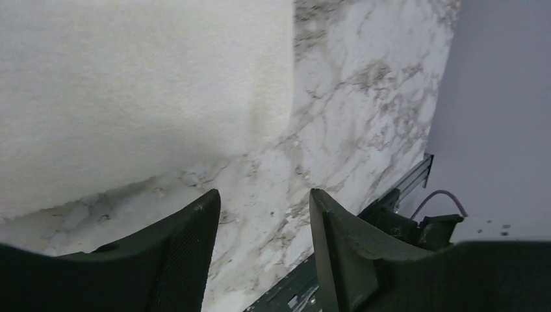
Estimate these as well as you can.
Seen from the camera, the spot at pixel 495,211 lies at a depth of 621mm.
The distance between the lens and the spot at pixel 240,127 is 176mm.
The distance from the camera to the spot at pixel 444,209 is 694mm.
The 3D distance between the spot at pixel 495,211 and the spot at pixel 284,67 comes to 675mm.
